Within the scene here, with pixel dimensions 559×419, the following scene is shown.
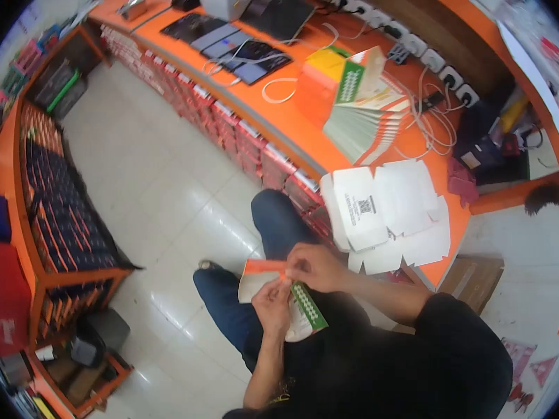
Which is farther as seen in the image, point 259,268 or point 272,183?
point 272,183

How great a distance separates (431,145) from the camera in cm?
49.5

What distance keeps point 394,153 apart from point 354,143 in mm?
150

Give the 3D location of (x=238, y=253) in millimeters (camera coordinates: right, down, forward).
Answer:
(-242, 259, 1241)

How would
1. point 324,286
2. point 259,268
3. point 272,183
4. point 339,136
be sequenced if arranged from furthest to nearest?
point 272,183 → point 339,136 → point 259,268 → point 324,286

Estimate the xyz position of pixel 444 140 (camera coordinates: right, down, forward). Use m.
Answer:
(0.515, -0.220, 0.500)

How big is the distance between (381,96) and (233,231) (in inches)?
42.14

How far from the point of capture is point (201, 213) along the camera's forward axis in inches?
50.30

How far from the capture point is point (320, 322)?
34.3cm

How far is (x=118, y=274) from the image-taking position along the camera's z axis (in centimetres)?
101.7

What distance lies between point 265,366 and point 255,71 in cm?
69.8

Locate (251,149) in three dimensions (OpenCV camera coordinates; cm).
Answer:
(-9.2, -19.8, 69.0)

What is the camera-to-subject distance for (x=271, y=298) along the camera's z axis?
0.414 meters

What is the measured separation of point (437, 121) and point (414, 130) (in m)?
0.150

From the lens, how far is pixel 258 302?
1.315 ft

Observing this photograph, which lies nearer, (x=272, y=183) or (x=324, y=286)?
(x=324, y=286)

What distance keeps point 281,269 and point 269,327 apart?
0.389 feet

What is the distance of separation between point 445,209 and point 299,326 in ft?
1.595

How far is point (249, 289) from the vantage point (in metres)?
0.455

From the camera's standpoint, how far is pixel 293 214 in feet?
1.961

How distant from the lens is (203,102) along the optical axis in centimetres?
65.6

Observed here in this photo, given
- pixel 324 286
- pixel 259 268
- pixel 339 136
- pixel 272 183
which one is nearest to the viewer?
pixel 324 286
